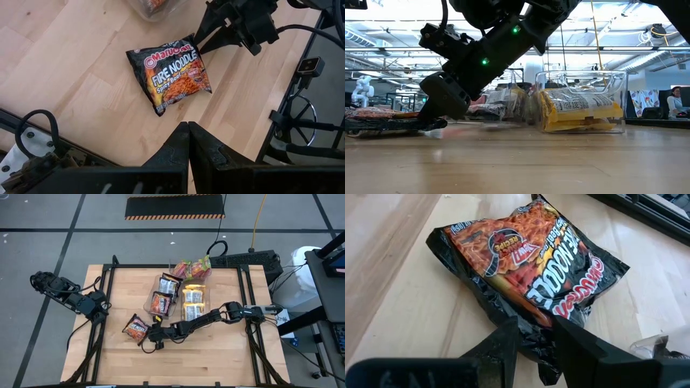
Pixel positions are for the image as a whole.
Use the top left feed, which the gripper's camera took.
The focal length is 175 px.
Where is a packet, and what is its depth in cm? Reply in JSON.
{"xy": [172, 73], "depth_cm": 32.5}
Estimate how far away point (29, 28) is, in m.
0.28
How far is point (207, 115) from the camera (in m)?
0.38
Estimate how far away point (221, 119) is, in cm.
39.5
